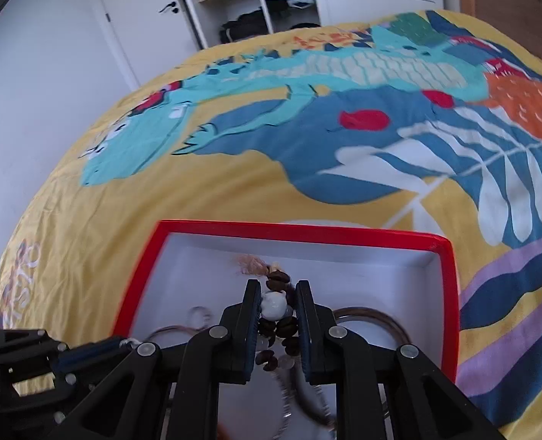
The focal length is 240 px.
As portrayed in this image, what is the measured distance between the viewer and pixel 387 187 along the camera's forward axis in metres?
0.165

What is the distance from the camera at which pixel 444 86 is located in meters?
0.264

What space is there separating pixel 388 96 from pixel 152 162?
1.144 feet

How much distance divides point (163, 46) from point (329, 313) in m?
2.181

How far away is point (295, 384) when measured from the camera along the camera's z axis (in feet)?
0.367

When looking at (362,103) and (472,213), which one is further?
(362,103)

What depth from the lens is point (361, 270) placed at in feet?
0.472

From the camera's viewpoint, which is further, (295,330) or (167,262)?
(167,262)

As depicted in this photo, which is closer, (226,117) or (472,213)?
(472,213)

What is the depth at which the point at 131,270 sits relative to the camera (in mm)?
197

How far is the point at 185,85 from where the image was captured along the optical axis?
52.4 cm

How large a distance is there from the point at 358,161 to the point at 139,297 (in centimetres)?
20.7

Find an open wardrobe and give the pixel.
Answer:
(256, 1)

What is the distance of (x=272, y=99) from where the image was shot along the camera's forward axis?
12.71 inches

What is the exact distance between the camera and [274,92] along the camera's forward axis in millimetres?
339

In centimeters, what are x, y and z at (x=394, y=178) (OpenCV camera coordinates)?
(9.7, -3.4, 16.6)

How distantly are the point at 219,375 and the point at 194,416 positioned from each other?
2.3cm

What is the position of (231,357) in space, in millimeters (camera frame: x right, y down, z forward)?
(-13, 45, 68)
